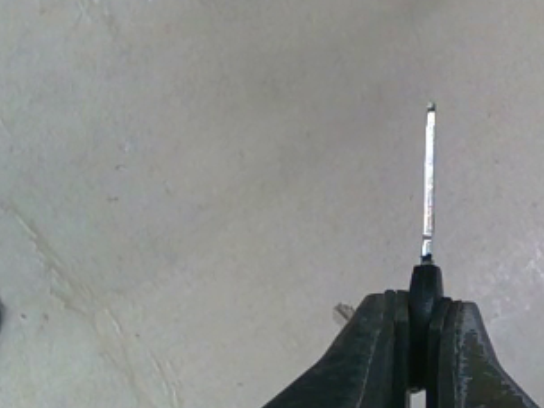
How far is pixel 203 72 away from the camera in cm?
29.5

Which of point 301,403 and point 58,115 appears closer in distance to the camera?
point 301,403

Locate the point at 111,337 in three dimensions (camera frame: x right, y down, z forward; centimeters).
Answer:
(-5.3, 4.6, 28.9)

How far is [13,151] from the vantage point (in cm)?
28.5

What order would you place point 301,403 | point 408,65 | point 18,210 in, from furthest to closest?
point 408,65 → point 18,210 → point 301,403

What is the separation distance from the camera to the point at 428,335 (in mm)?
118

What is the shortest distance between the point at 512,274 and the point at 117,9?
182 millimetres

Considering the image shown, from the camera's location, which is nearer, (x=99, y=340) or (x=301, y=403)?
(x=301, y=403)

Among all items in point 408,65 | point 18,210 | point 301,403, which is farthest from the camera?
point 408,65

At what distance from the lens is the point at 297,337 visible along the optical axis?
298 millimetres

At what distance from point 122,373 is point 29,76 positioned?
0.348ft

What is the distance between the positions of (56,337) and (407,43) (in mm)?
166

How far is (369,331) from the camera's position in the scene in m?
0.12

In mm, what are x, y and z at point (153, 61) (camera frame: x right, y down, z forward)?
(-40, -51, 292)

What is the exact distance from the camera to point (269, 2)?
0.30m

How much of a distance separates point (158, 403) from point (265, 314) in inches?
1.86

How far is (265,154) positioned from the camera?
29.7 centimetres

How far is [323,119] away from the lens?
0.30m

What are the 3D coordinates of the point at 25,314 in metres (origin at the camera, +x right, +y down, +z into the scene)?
(-0.079, 0.036, 0.285)

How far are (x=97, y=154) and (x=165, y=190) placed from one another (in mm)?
25

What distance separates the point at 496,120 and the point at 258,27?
0.10 metres

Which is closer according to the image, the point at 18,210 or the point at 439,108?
the point at 18,210

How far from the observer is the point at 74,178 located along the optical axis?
0.29m
